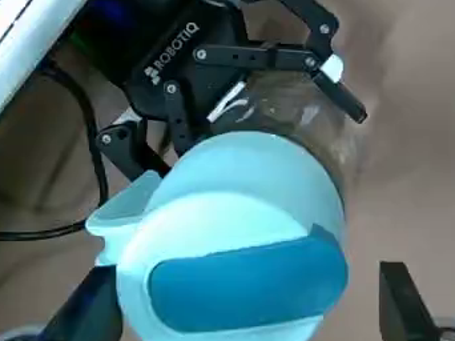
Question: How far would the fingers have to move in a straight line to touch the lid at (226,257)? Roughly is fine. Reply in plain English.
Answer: Measured from the fingertips, the lid at (226,257) is 3 centimeters away.

